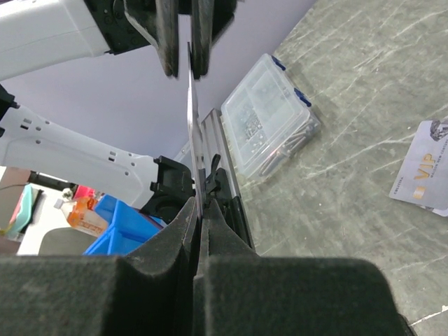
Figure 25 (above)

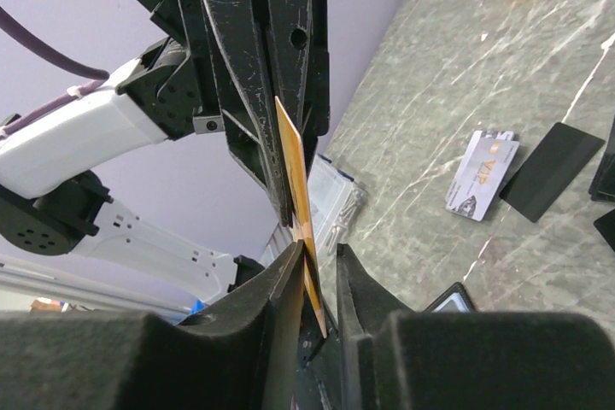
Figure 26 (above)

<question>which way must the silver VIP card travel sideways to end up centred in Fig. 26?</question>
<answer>left</answer>
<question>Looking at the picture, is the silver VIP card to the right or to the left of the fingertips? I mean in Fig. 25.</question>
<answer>right</answer>
